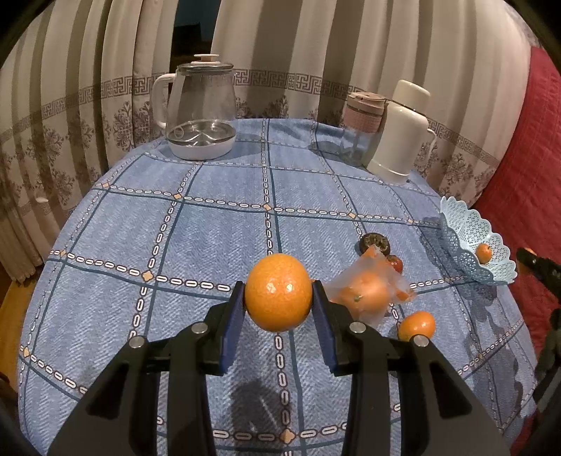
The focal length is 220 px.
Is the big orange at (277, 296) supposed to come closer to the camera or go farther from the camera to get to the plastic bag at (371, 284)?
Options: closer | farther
farther
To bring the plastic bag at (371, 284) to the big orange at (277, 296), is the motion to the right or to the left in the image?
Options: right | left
left
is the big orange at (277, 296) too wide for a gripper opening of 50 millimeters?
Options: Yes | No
No
